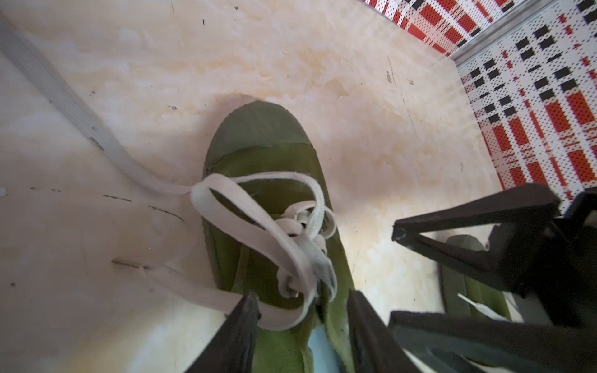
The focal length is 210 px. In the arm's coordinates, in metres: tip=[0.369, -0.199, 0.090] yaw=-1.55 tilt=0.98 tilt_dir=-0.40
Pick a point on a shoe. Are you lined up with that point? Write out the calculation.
Shoe: pixel (258, 145)
Going straight down, the gripper lands at: (247, 293)
Error right in the image: about -0.015 m (measured in the arm's xy plane; from this camera angle, the point appears right of the landing spot)
Error up in the image: about 0.090 m
Image right, in the arm's axes = (cos(yaw), sin(yaw)) = (cos(-1.55), sin(-1.55)) = (0.021, -1.000)
Image up, in the arm's axes = (-sin(yaw), cos(yaw)) = (1.000, 0.021)
Move = error right * image right + error up * image up = -0.015 * (0.021, -1.000) + 0.090 * (1.000, 0.021) = (0.090, 0.017) m
New position = tip + move = (0.369, -0.199) + (0.090, 0.017) = (0.459, -0.182) m
Distance to move = sqrt(0.090^2 + 0.017^2) = 0.092 m
Lined up (within 0.02 m)? 0.092 >= 0.02, so no
